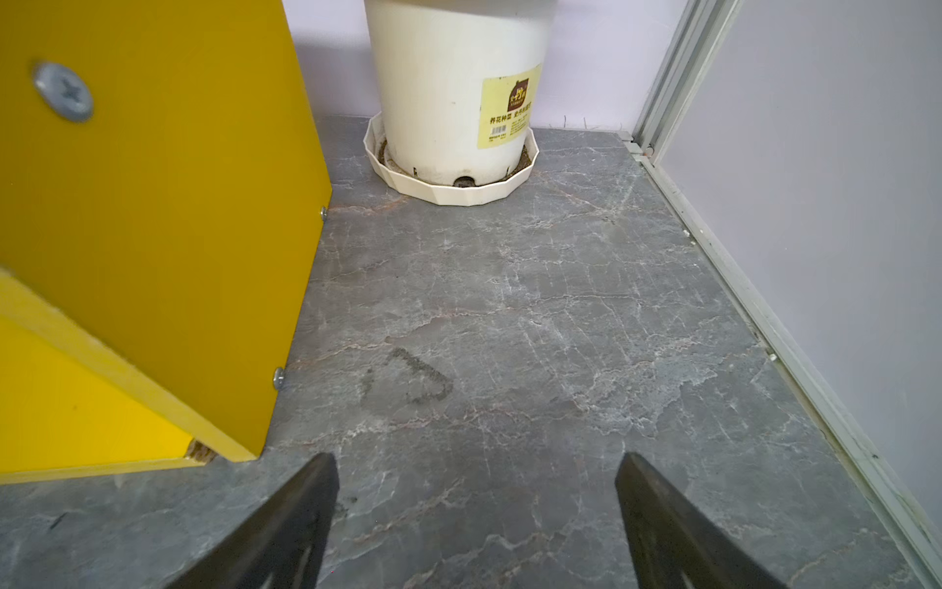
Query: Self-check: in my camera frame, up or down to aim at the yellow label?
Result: up
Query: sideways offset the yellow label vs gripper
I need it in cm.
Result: 2.7cm to the right
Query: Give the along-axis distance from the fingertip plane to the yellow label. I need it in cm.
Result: 21.5cm
